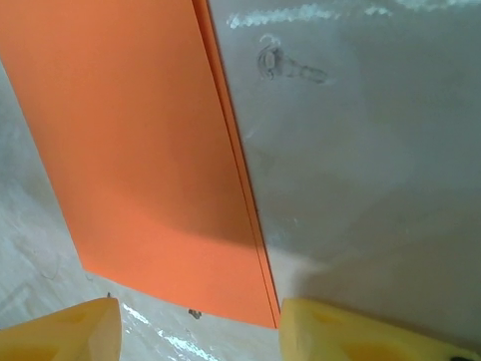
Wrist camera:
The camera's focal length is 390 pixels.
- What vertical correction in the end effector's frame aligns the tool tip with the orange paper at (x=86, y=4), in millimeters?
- up: 66 millimeters
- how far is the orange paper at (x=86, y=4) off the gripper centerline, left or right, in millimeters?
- left: 31 millimeters
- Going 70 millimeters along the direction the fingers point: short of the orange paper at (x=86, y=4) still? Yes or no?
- no
